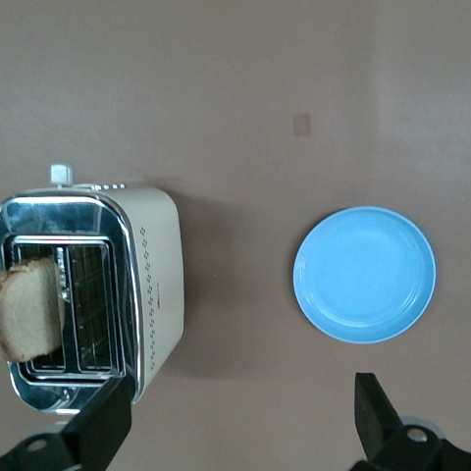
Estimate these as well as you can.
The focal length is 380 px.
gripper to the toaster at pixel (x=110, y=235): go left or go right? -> left
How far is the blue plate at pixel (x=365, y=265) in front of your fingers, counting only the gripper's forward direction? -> roughly 38 centimeters
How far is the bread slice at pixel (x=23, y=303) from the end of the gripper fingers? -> roughly 31 centimeters
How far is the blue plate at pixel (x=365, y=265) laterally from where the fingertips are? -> right 15 centimeters
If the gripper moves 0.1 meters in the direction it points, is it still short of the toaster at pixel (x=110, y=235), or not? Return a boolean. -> true
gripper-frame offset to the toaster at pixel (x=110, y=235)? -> left 15 centimeters, up 5 centimeters and forward 22 centimeters
